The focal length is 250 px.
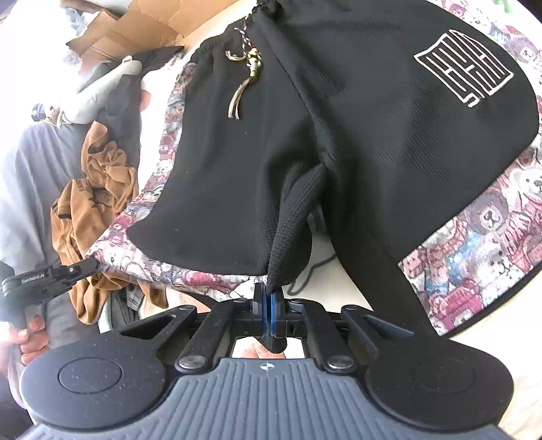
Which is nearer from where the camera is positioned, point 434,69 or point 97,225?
point 434,69

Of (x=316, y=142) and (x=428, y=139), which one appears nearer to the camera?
(x=428, y=139)

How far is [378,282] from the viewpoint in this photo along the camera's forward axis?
18.9 cm

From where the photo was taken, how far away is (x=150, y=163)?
1.533 ft

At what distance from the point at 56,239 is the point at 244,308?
65.4cm

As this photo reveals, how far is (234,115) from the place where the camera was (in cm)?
32.1

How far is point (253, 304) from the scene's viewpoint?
4.06 inches

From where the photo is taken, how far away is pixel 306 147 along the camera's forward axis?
0.240 m

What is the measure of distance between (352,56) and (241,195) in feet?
0.674

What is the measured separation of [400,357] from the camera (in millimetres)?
54

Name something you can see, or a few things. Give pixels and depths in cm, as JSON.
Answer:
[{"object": "shorts", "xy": [356, 112], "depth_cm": 21.4}]

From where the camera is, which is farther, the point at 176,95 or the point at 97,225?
the point at 97,225

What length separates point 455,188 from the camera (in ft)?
0.518

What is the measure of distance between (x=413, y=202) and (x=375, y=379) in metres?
0.168

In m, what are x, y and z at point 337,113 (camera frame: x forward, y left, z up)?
(0.225, -0.067, 0.116)

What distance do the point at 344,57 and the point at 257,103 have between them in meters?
0.126

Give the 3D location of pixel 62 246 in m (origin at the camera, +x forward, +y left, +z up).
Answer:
(0.417, 0.456, -0.036)

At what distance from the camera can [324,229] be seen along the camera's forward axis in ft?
0.765
